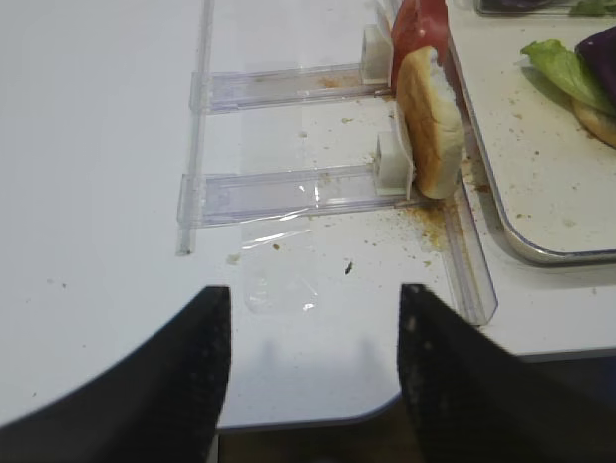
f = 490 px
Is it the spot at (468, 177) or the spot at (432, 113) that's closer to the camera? the spot at (432, 113)
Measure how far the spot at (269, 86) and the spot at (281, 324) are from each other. 21.5 cm
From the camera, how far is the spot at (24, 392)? 30.3 cm
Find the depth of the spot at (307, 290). 32.2 cm
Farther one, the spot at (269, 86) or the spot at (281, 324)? the spot at (269, 86)
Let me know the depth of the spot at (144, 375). 7.7 cm
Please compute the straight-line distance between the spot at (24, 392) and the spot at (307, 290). 18.1 cm
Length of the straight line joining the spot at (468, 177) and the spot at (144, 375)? 31.9 cm
